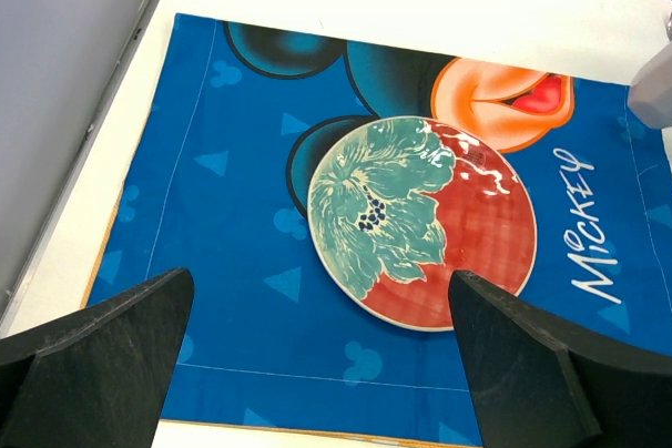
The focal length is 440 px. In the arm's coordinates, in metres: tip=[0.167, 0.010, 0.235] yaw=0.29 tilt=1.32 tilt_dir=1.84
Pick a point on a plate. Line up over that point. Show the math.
Plate: at (414, 202)
Going straight down, the gripper lands at: (300, 365)
Gap right in the picture: about 0.104 m
Gap up in the picture: about 0.154 m
Picture right, in the arm's axes = (cos(yaw), sin(yaw)) = (cos(0.29), sin(0.29)) = (0.958, 0.286)
Picture up, in the arm's axes = (-sin(yaw), cos(yaw)) = (-0.286, 0.958)
Move = gap right * picture right + gap up * picture up = 0.104 * (0.958, 0.286) + 0.154 * (-0.286, 0.958) = (0.056, 0.177) m
Goal = tip + move = (0.167, 0.010) + (0.056, 0.177) = (0.223, 0.187) m
Distance to move = sqrt(0.056^2 + 0.177^2) = 0.186 m
Lined up already (within 0.02 m)? 0.186 >= 0.02, so no
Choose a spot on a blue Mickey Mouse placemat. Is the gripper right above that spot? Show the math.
Blue Mickey Mouse placemat: at (254, 102)
Going straight down, the gripper lands at: (300, 365)
Gap right in the picture: about -0.059 m
Gap up in the picture: about 0.266 m
Picture right, in the arm's axes = (cos(yaw), sin(yaw)) = (cos(0.29), sin(0.29)) = (0.958, 0.286)
Picture up, in the arm's axes = (-sin(yaw), cos(yaw)) = (-0.286, 0.958)
Move = gap right * picture right + gap up * picture up = -0.059 * (0.958, 0.286) + 0.266 * (-0.286, 0.958) = (-0.133, 0.238) m
Goal = tip + move = (0.167, 0.010) + (-0.133, 0.238) = (0.034, 0.248) m
Distance to move = sqrt((-0.133)^2 + 0.238^2) = 0.273 m
Lined up (within 0.02 m)? 0.273 >= 0.02, so no
